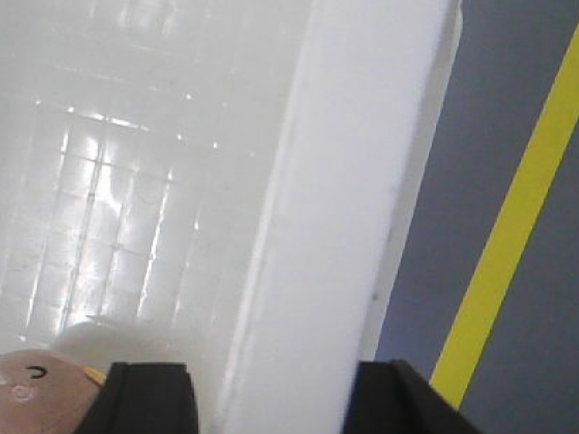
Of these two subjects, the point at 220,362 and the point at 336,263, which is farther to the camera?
the point at 220,362

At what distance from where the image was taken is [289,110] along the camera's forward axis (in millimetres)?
86

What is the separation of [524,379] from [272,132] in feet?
3.11

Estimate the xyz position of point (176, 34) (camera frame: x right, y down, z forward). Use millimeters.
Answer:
(-52, -84, 319)

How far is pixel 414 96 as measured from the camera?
86mm

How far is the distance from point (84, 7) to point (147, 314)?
0.480 ft

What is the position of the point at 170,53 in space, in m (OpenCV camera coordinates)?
(-0.055, -0.076, 0.321)

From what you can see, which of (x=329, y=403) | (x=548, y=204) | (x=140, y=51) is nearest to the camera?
(x=329, y=403)

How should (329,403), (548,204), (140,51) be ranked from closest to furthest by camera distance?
(329,403) → (140,51) → (548,204)

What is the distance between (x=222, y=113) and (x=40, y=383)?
0.464 ft

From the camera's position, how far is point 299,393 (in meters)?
0.09

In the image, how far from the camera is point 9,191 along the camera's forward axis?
13.21 inches

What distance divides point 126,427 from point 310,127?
0.151 feet

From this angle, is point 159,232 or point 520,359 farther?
point 520,359

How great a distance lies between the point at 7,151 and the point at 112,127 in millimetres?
55

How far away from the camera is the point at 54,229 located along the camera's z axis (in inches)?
13.02

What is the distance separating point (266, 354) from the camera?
8.5cm

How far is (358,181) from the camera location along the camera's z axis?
8.6 centimetres

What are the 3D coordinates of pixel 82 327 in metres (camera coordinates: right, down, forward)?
(-0.099, 0.053, 0.330)

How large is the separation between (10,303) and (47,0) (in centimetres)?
14.5

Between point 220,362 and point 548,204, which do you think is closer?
point 220,362

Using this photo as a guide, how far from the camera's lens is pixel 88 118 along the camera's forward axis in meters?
0.33

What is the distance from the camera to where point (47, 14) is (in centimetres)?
32.7
